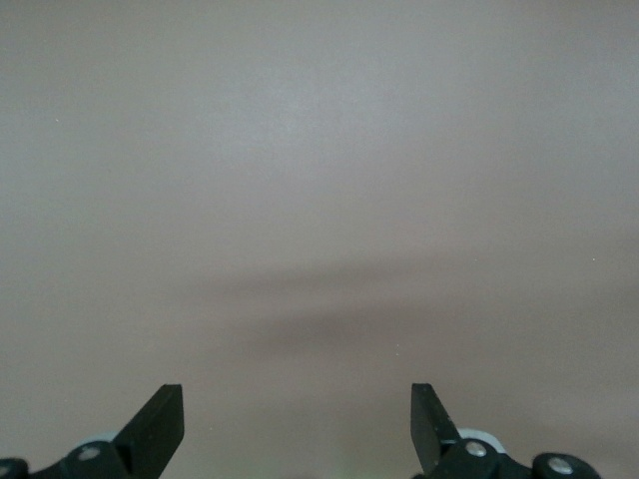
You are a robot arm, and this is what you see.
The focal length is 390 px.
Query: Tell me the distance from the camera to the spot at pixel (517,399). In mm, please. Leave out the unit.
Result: 652
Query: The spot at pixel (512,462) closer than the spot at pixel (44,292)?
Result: yep
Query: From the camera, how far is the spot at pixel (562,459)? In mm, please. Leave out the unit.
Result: 95
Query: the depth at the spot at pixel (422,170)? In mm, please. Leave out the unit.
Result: 581
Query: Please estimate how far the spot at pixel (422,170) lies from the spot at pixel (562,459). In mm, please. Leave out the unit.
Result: 521
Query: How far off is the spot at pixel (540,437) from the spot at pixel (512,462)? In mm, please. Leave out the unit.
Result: 705
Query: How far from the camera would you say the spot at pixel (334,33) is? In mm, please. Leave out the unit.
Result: 543
